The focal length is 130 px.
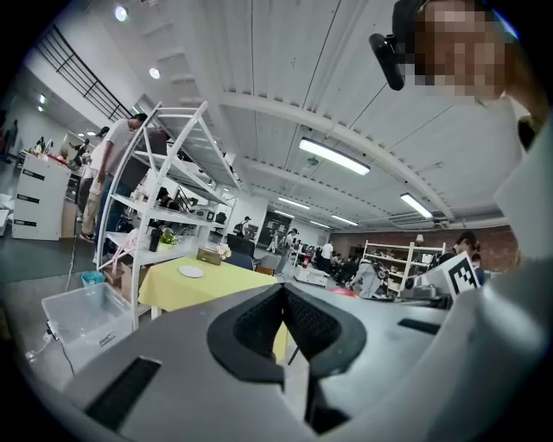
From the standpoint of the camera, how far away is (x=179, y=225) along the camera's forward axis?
2313 millimetres

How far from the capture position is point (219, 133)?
80.67 inches

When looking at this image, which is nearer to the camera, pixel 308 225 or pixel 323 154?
pixel 323 154

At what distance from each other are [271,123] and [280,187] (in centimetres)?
283.1

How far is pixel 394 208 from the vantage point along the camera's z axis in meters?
3.13

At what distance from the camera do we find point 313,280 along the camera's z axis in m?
3.71

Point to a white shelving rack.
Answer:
(153,199)

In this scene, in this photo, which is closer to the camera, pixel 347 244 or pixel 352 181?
pixel 352 181

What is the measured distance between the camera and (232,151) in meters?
2.69

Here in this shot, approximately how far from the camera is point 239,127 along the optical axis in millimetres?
2175

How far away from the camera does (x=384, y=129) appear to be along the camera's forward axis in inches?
50.42

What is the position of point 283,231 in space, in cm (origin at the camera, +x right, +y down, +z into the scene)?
(21.2, 47.2, 538.9)

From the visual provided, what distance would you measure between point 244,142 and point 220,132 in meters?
0.73

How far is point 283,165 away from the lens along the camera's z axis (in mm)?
3187

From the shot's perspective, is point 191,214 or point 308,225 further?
point 308,225

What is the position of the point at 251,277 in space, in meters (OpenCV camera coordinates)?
(-0.218, 0.465, 1.000)

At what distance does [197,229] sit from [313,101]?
119.99 inches

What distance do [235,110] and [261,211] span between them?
13.561 feet
